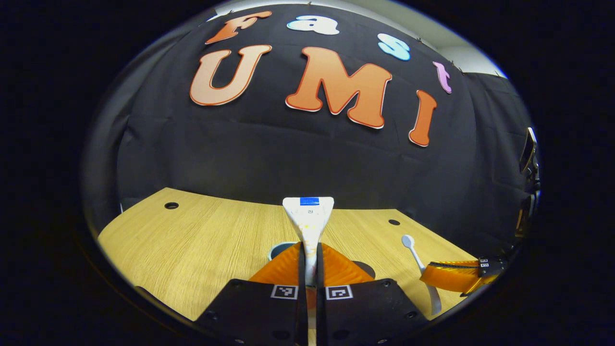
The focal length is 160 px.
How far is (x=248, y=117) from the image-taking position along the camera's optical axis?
49.5 cm

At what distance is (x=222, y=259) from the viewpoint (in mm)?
260

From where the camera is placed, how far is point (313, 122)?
0.541m

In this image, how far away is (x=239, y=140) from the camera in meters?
0.514

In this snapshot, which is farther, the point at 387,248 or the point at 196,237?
the point at 387,248

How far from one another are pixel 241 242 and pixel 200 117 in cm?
53.4

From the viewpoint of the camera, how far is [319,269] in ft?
0.299

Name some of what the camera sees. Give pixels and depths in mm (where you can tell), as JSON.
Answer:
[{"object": "dark round coaster", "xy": [366, 266], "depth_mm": 296}, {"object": "toothpaste", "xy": [308, 221], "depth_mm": 144}, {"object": "cup", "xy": [280, 249]}, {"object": "wooden desktop", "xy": [202, 250], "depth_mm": 264}, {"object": "toothbrush", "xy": [419, 261]}]

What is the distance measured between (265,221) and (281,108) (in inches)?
17.96

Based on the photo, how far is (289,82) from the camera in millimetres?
472

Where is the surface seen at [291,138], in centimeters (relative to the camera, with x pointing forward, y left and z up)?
(54.7, 5.9, 15.5)

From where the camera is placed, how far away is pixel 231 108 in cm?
47.1

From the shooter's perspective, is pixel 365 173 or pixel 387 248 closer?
pixel 387 248

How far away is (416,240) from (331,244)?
0.349 meters

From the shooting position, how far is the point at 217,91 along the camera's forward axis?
43.3 centimetres

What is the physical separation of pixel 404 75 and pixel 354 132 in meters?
0.488

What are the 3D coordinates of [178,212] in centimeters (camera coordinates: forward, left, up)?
(37.2, 44.2, -14.3)

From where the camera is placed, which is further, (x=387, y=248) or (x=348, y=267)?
(x=387, y=248)
